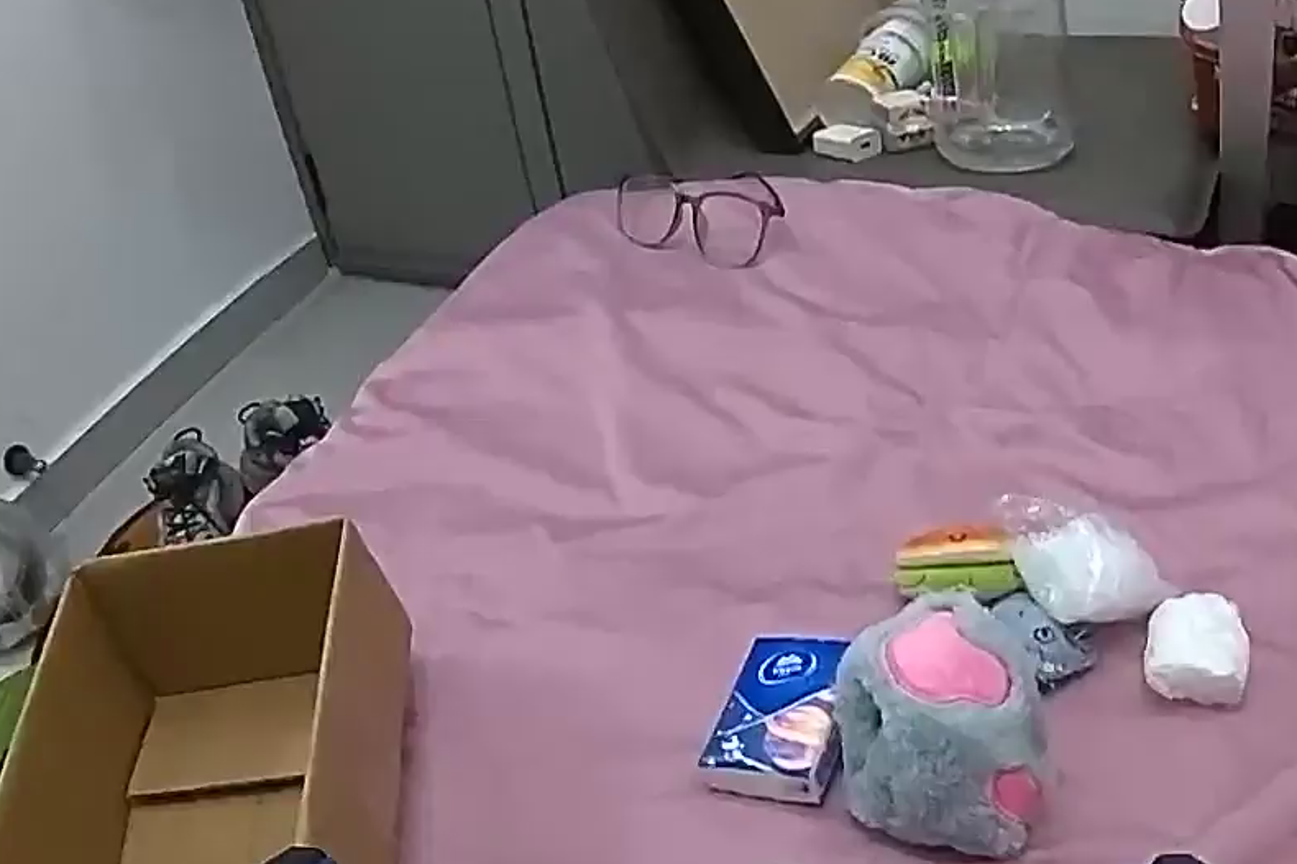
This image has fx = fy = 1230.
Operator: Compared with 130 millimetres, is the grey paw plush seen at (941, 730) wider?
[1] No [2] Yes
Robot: [1] No
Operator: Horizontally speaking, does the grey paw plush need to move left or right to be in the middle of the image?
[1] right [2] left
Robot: [2] left
